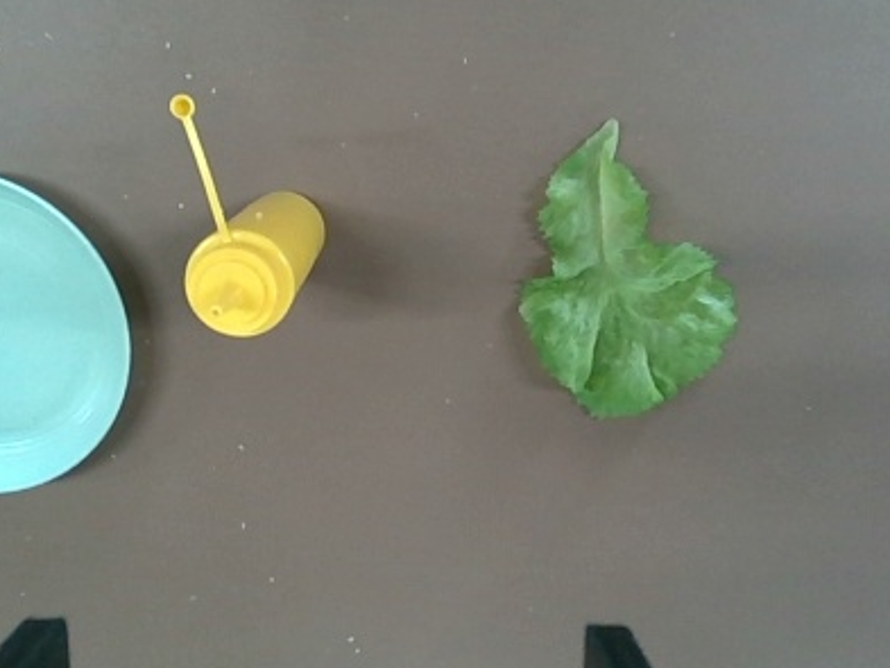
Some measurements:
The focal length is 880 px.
<question>If the two objects switched spots, which would shift left in the camera's view, the leaf or the yellow squeeze bottle located at column 247, row 266?</question>
<answer>The leaf.</answer>
<question>Counting pixel columns from the left edge, does the leaf come after the middle column?</question>
<answer>Yes.</answer>
<question>Is less or more of the yellow squeeze bottle located at column 247, row 266 found on the photo's right half than on its left half?</question>
<answer>Less.</answer>
